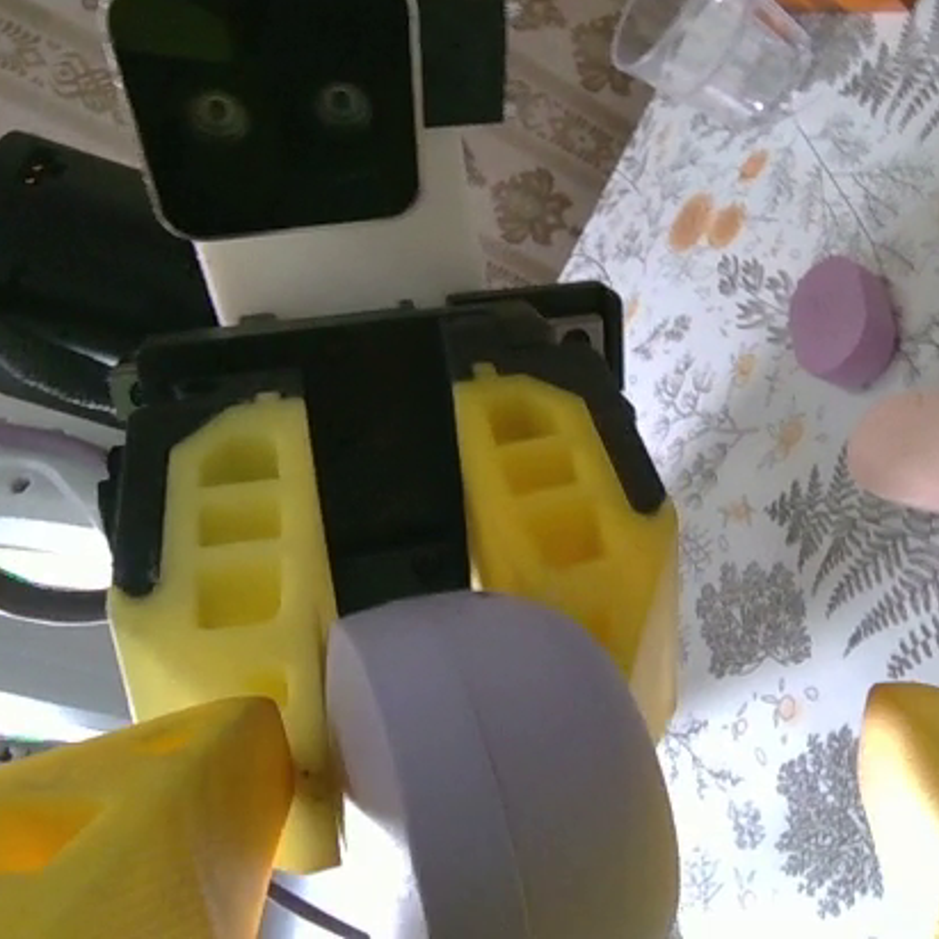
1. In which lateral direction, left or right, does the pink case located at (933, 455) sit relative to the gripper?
right
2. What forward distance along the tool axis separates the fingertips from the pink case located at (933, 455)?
~20.0 centimeters
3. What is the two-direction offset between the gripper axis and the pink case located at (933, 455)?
right by 12.9 centimeters and down by 8.0 centimeters
